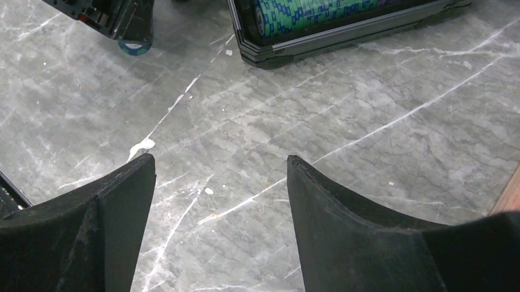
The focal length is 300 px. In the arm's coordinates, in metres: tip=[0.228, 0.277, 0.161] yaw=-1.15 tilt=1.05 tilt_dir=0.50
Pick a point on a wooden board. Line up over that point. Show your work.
Wooden board: at (504, 201)
Where the gripper would land: (247, 168)
Error right in the picture: about 0.226 m
Error up in the picture: about -0.030 m
Picture right, in the arm's axes = (cos(yaw), sin(yaw)) = (cos(-1.15), sin(-1.15)) = (0.408, -0.913)
Picture up, in the arm's axes = (-sin(yaw), cos(yaw)) = (0.913, 0.408)
Move = error right * picture right + error up * picture up = 0.226 * (0.408, -0.913) + (-0.030) * (0.913, 0.408) = (0.065, -0.219) m
New position = tip + move = (0.228, 0.277) + (0.065, -0.219) = (0.293, 0.058) m
Length of the move = sqrt(0.065^2 + (-0.219)^2) = 0.228 m
Lined up before the move (within 0.02 m)? 0.228 >= 0.02, so no
